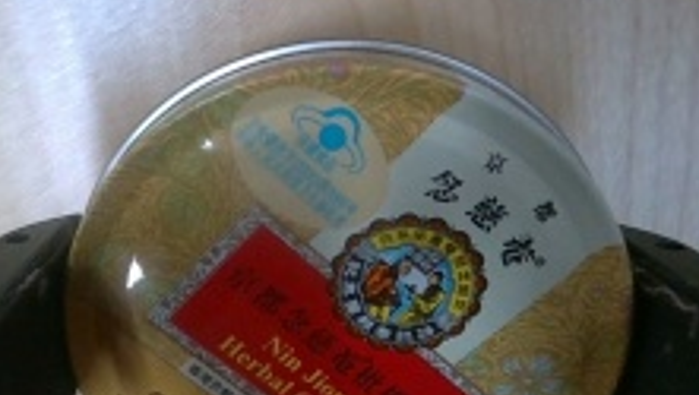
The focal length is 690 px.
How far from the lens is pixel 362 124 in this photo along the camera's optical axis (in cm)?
7.2

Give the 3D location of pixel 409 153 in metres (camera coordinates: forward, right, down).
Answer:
(0.073, 0.006, -0.005)

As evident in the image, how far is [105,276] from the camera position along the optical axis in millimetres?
76

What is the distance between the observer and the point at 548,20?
104mm

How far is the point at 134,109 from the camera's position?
10.5 centimetres

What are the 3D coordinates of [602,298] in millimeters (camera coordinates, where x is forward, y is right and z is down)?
(81, 28, 11)

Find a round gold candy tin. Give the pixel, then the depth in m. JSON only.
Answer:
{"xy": [352, 292], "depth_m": 0.077}

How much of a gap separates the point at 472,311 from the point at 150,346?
38 millimetres

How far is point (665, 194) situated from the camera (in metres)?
0.11

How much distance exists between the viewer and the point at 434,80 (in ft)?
0.23

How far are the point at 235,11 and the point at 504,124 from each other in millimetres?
47

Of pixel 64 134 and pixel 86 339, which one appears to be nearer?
pixel 86 339

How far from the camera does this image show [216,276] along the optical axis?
0.250 feet

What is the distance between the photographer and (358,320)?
0.08m

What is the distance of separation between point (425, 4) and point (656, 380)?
5.8 cm

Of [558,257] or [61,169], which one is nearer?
[558,257]
